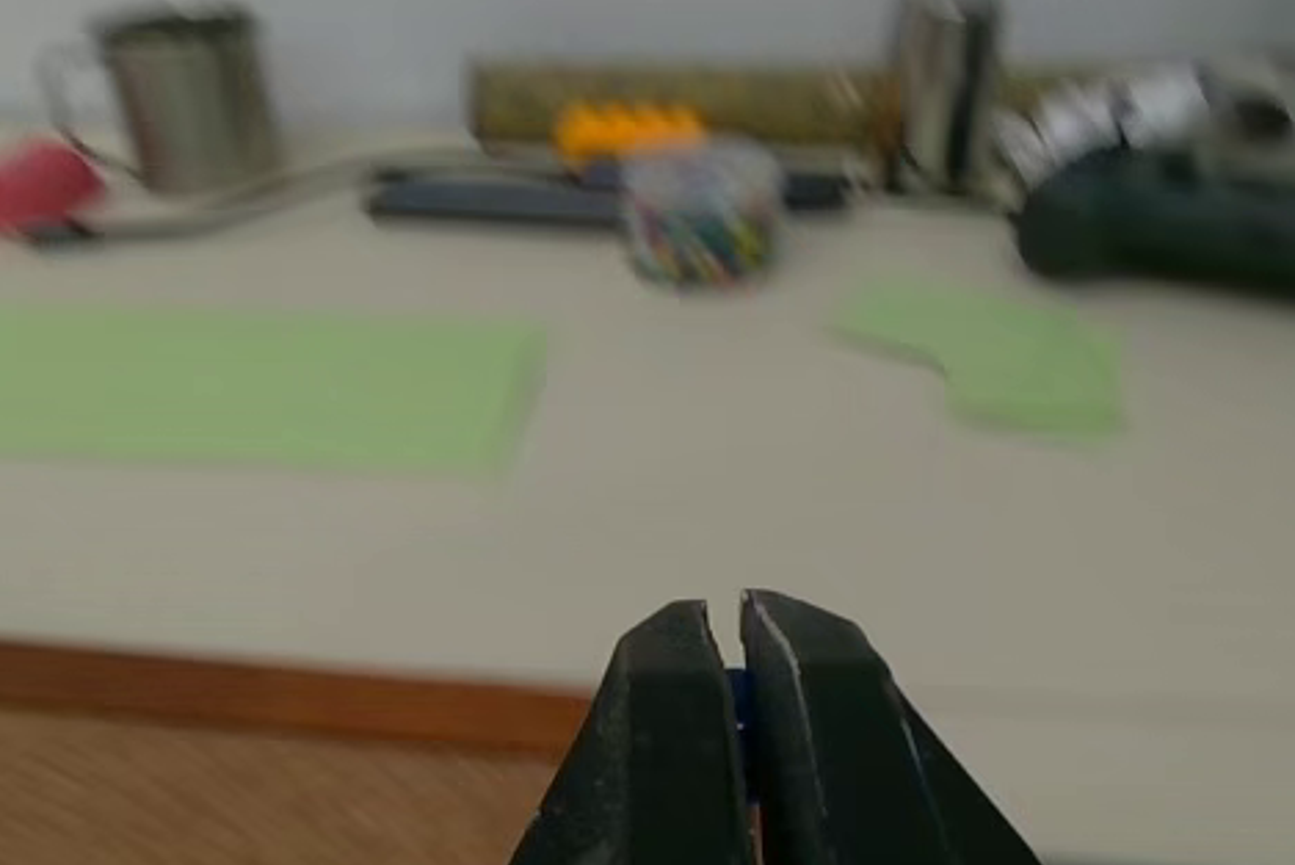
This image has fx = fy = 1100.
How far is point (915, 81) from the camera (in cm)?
49.1
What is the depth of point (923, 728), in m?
0.075
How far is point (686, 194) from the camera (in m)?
0.412
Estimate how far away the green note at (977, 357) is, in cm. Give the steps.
Physical span ≈ 10.0 cm
Edges: (834, 330), (1119, 385)
Span in pixels = √((1119 − 834)² + (385 − 330)²) = 290 px
Distance from the camera = focal length × physical span ÷ span in pixels = 1100 × 10.0 ÷ 290 = 37.9 cm
